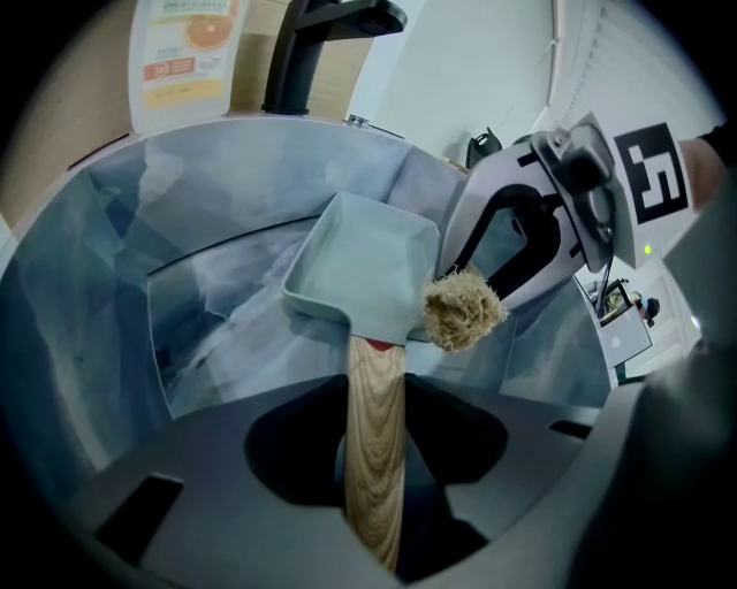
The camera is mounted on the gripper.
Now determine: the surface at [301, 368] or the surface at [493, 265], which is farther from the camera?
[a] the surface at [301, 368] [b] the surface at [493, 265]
[b]
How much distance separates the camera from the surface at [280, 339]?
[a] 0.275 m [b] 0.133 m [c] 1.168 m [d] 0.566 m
[b]
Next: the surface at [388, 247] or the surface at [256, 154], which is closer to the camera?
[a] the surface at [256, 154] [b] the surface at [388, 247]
[a]
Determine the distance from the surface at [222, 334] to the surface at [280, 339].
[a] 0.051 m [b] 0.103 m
[a]
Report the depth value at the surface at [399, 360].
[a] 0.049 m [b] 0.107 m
[b]
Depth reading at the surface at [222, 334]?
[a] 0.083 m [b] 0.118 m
[b]
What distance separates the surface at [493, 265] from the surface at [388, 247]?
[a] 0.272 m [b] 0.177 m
[b]
